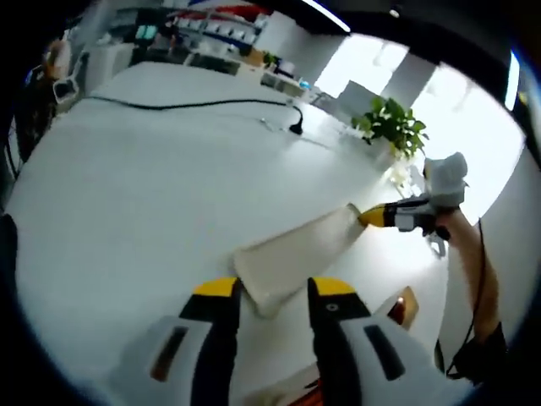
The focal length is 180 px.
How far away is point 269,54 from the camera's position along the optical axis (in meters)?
2.148

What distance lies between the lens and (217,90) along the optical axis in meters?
0.425

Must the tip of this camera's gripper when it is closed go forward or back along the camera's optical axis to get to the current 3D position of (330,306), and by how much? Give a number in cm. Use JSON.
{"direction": "back", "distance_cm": 5.1}

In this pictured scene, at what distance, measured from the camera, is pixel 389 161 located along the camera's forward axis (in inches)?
28.14

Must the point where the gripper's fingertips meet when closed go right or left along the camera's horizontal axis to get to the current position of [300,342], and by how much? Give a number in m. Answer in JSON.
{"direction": "right", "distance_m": 0.022}

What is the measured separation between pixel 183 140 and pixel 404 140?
941mm

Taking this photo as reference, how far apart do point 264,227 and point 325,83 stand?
3.957 metres

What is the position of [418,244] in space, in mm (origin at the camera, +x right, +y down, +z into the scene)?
(401, 128, 368)

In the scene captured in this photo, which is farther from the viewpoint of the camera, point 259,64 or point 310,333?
point 259,64

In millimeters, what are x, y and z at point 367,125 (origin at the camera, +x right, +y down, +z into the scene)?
(471, -381, 769)

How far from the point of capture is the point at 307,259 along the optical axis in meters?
0.170

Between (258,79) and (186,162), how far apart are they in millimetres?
2685

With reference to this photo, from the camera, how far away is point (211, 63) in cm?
239.9

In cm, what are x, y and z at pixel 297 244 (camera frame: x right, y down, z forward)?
(2.2, 4.7, 17.8)

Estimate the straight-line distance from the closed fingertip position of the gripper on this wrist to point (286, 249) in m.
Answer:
0.044

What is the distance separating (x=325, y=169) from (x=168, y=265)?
0.323 meters

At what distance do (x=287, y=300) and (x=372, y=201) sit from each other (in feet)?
1.083

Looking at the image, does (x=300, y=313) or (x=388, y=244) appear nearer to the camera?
(x=300, y=313)

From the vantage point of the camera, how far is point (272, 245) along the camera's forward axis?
0.163 meters

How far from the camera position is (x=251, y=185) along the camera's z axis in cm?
20.8

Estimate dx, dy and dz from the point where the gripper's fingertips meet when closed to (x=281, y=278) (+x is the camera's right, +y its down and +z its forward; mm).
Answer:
(7, 18, 18)

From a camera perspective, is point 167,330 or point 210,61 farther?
point 210,61

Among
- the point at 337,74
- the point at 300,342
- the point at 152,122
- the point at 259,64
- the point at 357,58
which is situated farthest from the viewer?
the point at 337,74

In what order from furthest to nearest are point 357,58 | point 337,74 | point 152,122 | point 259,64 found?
point 337,74 > point 357,58 > point 259,64 > point 152,122

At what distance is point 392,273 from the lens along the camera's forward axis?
0.222 metres

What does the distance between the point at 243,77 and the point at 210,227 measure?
2689 mm

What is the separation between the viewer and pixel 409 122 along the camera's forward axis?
66.4 centimetres
